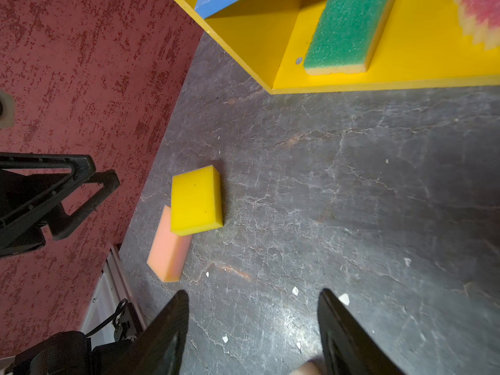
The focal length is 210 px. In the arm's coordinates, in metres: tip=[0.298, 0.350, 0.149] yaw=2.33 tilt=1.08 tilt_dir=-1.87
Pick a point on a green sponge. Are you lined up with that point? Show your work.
Green sponge: at (352, 21)
Going straight down, the gripper lands at: (348, 289)
Gap right in the picture: about 0.062 m
Gap up in the picture: about 0.231 m
Picture right, in the arm's axes = (cos(yaw), sin(yaw)) = (cos(2.33), sin(2.33)) = (-0.688, 0.725)
Picture up, in the arm's axes = (-sin(yaw), cos(yaw)) = (-0.725, -0.688)
Move = gap right * picture right + gap up * picture up = 0.062 * (-0.688, 0.725) + 0.231 * (-0.725, -0.688) = (-0.210, -0.114) m
New position = tip + move = (0.298, 0.350) + (-0.210, -0.114) = (0.088, 0.236) m
Distance to move = sqrt((-0.210)^2 + (-0.114)^2) = 0.239 m
Lined up (within 0.02 m)? 0.239 >= 0.02, so no
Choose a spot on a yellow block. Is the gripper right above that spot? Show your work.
Yellow block: at (196, 214)
Going straight down, the gripper lands at: (348, 289)
Gap right in the picture: about -0.181 m
Gap up in the picture: about 0.090 m
Picture right, in the arm's axes = (cos(yaw), sin(yaw)) = (cos(2.33), sin(2.33)) = (-0.688, 0.725)
Picture up, in the arm's axes = (-sin(yaw), cos(yaw)) = (-0.725, -0.688)
Move = gap right * picture right + gap up * picture up = -0.181 * (-0.688, 0.725) + 0.090 * (-0.725, -0.688) = (0.059, -0.193) m
New position = tip + move = (0.298, 0.350) + (0.059, -0.193) = (0.357, 0.157) m
Distance to move = sqrt(0.059^2 + (-0.193)^2) = 0.202 m
Lined up (within 0.02 m)? 0.202 >= 0.02, so no
